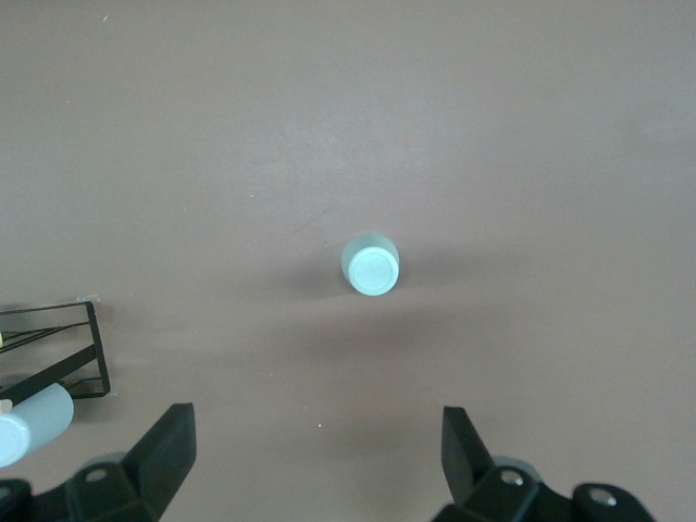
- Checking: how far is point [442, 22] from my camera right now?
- 51 centimetres.
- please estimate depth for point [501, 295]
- The depth is 56 centimetres.
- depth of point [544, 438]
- Looks like 59 centimetres.
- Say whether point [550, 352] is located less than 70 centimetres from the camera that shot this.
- Yes
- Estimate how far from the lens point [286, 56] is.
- Somewhere near 52 centimetres.
